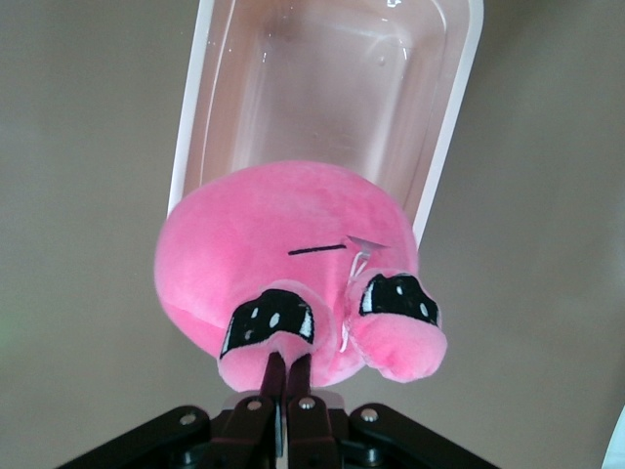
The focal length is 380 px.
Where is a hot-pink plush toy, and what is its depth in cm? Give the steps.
Position in the image: (287, 258)
Edge pixels: (155, 281), (416, 267)
Apparent span = sqrt((416 - 155)^2 + (281 - 267)^2) = 261 px
Real span: about 14.3 cm
Depth = focal length * real span / apparent span = 380 * 14.3 / 261 = 20.8 cm
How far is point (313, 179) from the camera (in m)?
0.229
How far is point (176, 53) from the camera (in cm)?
44.9
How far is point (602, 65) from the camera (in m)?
0.454
